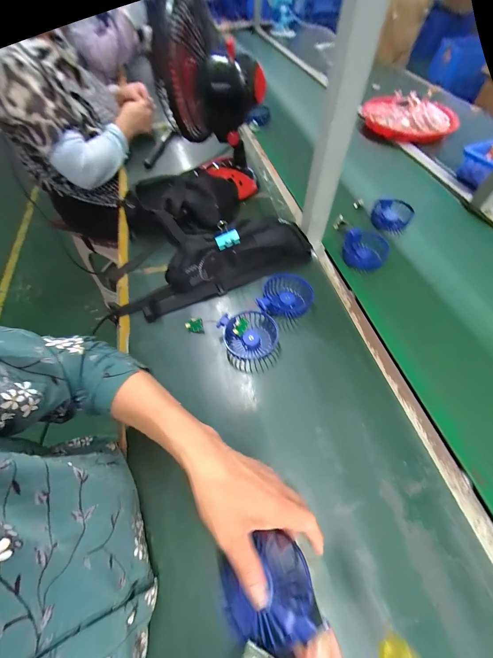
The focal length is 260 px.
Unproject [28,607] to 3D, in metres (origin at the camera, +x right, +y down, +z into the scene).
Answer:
(-0.146, 0.187, 0.172)

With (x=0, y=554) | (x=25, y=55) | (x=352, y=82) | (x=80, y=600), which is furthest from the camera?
(x=25, y=55)

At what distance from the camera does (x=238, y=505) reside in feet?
0.743

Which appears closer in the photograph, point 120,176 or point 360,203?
point 360,203

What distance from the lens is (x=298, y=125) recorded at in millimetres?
1087

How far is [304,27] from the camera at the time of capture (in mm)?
1588

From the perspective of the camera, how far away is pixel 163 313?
475 mm

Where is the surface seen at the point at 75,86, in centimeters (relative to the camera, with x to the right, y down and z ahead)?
(-45.0, -63.8, 67.3)

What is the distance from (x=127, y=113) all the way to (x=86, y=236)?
0.469 metres

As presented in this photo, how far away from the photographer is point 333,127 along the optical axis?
0.366 meters

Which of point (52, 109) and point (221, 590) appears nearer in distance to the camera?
point (221, 590)

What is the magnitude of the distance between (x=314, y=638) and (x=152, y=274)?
1.879 ft

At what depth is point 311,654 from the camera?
20.0cm

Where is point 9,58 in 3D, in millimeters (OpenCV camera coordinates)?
(-493, -560, 532)

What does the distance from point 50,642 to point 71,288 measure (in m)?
1.705

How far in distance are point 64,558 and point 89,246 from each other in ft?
3.634

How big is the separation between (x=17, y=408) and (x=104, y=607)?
180 mm

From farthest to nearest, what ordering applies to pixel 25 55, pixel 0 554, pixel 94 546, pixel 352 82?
pixel 25 55 → pixel 352 82 → pixel 94 546 → pixel 0 554

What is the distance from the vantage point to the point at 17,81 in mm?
566

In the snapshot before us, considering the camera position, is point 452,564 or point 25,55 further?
point 25,55

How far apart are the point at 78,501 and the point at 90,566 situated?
50mm

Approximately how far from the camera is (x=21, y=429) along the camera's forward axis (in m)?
0.240

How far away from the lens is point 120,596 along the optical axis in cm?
22.5
